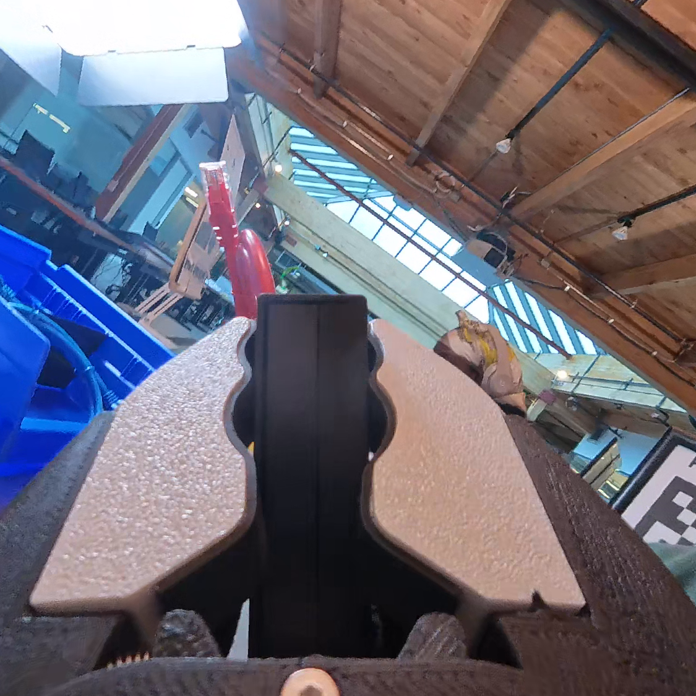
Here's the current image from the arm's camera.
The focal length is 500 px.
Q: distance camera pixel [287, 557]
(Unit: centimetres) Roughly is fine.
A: 10 centimetres
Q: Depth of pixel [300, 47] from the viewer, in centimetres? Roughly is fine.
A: 492 centimetres
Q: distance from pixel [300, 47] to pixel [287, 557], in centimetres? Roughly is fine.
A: 567 centimetres
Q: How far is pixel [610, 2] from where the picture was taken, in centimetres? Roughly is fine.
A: 245 centimetres
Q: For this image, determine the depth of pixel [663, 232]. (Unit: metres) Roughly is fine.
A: 4.35 metres
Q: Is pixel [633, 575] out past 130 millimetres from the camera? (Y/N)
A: N
